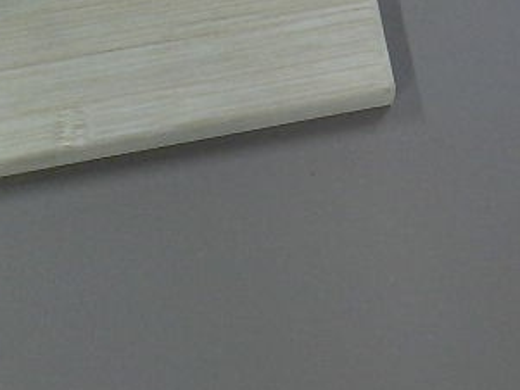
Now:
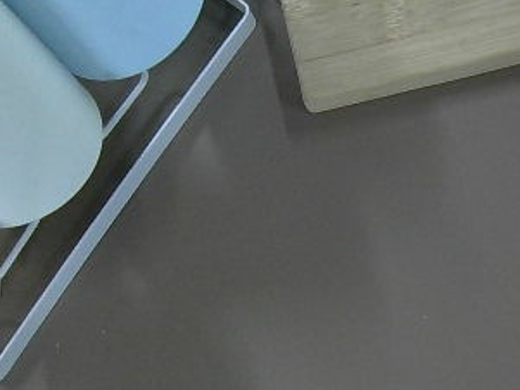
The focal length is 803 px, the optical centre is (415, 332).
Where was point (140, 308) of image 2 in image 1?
out of view
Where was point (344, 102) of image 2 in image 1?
out of view
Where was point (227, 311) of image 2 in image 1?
out of view
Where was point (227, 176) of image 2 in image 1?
out of view
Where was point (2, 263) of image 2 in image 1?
out of view
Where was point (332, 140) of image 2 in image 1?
out of view
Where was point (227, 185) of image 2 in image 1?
out of view
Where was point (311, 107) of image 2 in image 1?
out of view
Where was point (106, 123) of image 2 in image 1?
out of view
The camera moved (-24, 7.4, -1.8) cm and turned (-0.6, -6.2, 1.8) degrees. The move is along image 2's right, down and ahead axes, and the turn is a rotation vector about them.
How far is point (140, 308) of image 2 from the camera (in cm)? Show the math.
In image 1: out of view, so can't triangulate
Estimated depth ≈ 40.4 cm
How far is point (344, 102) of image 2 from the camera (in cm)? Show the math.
In image 1: out of view, so can't triangulate
Estimated depth ≈ 39.9 cm
